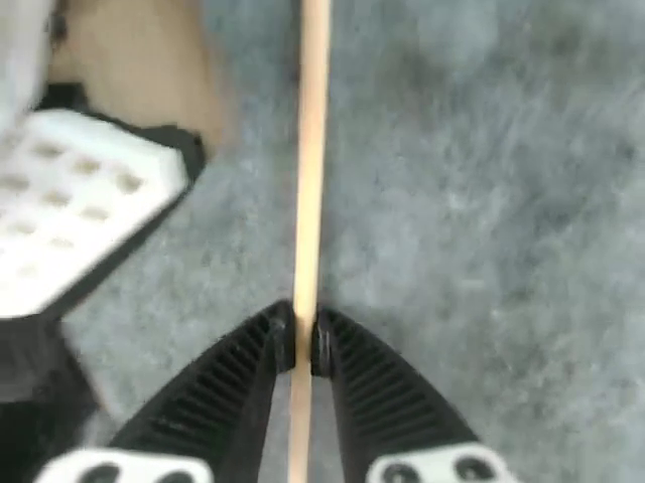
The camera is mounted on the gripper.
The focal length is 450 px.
What is the distance between the camera and the spot at (142, 340)?
Answer: 137 millimeters
What's the 3D distance the spot at (452, 181) to the single chopstick near (310, 151)?
Answer: 38 millimeters
depth of the single chopstick near (310, 151)
Answer: 112 millimeters
